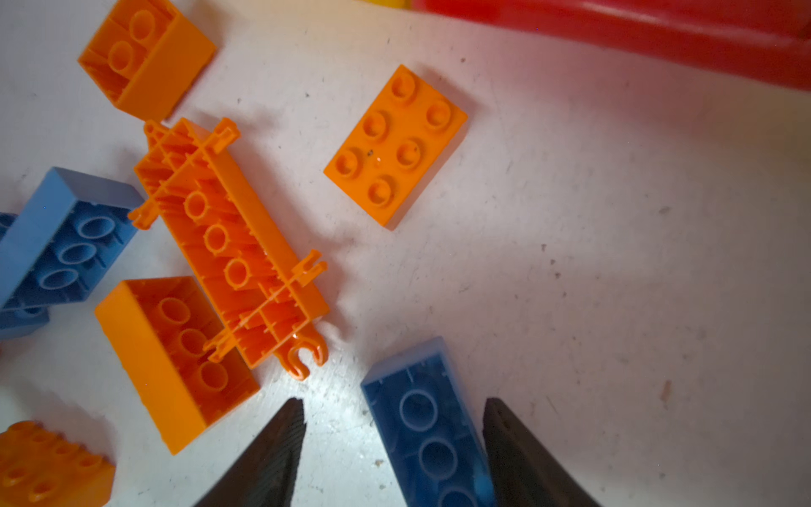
With a dark bar growing down from the image's top, would the small blue hollow-bottomed plastic brick at (409,386) stay uncovered longer than the blue lego at (72,231)?
Answer:
Yes.
Does nudging the blue lego at (72,231) toward the left edge of the picture mean closing in on the small blue hollow-bottomed plastic brick at (409,386) sideways?
Answer:
No.
Sorting the small blue hollow-bottomed plastic brick at (409,386) and the blue lego at (72,231) by pixel x in ascending order, which comes first, the blue lego at (72,231) or the small blue hollow-bottomed plastic brick at (409,386)?
Answer:
The blue lego.
